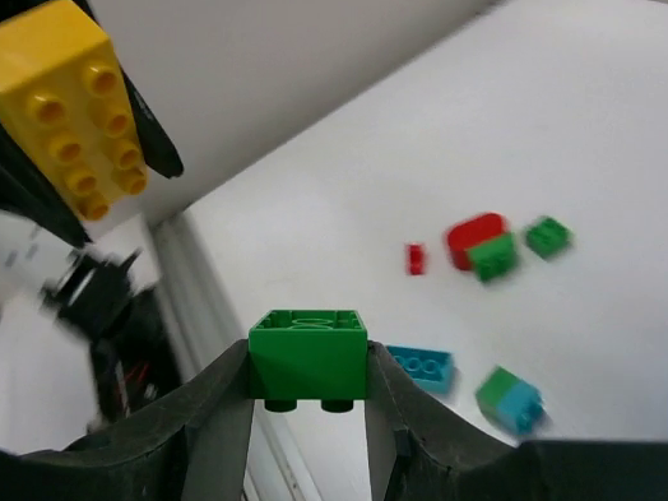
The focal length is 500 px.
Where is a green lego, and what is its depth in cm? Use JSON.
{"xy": [548, 235], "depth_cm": 47.6}
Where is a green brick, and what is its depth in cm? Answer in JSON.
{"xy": [493, 256], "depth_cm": 47.4}
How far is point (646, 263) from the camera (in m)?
0.444
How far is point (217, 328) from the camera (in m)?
0.599
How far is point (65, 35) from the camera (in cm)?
13.0
